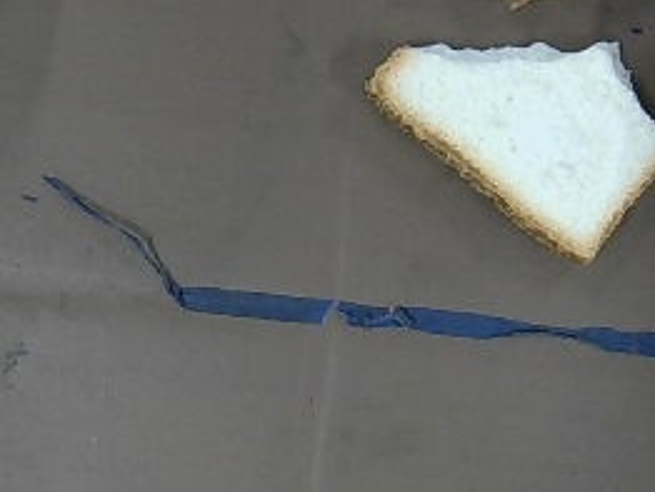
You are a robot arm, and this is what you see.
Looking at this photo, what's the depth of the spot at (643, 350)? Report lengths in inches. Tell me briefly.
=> About 18.2 inches from the camera.
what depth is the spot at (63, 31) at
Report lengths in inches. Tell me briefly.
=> That's 17.4 inches.
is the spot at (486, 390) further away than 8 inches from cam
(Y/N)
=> Y
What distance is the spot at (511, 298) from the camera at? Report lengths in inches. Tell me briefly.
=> Maybe 18.1 inches.
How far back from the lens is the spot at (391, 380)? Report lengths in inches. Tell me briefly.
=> Roughly 18.0 inches.
